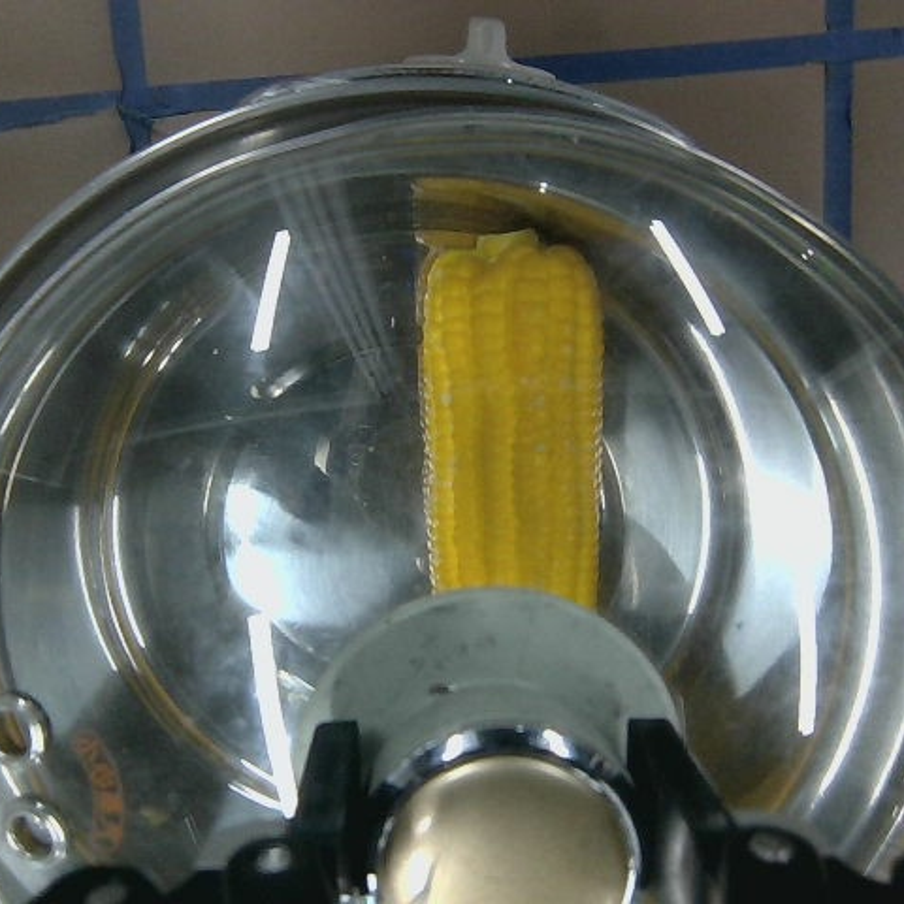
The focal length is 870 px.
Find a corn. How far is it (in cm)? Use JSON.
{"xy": [513, 330], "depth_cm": 21.1}
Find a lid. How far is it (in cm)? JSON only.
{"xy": [162, 475], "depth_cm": 22.7}
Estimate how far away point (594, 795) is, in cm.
12.3
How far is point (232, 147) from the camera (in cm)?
16.0
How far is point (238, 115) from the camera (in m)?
0.158
